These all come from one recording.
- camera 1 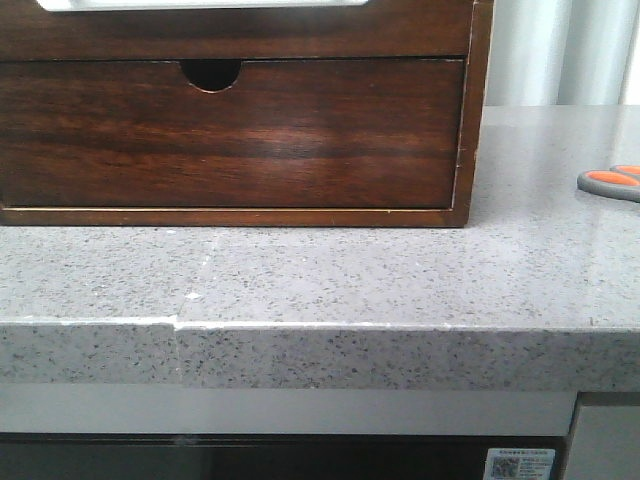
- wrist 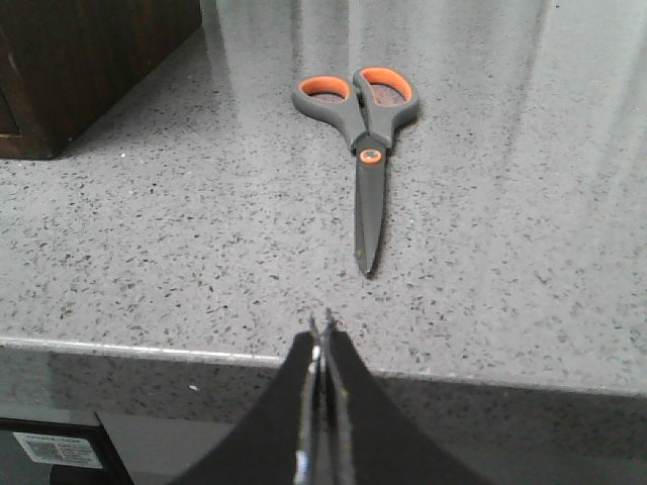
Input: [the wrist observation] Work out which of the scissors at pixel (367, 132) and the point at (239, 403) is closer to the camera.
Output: Of the point at (239, 403) and the scissors at pixel (367, 132), the one nearer the lens is the point at (239, 403).
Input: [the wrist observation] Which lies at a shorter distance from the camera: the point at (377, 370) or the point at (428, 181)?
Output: Depth-wise, of the point at (377, 370) and the point at (428, 181), the nearer is the point at (377, 370).
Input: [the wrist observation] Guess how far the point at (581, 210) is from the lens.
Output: From where the picture was taken, the point at (581, 210) is about 22.8 centimetres away.
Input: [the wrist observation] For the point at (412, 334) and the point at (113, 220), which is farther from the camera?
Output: Of the two, the point at (412, 334) and the point at (113, 220), the farther is the point at (113, 220).
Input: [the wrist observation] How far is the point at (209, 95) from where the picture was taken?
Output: From where the picture was taken, the point at (209, 95) is about 33.8 centimetres away.
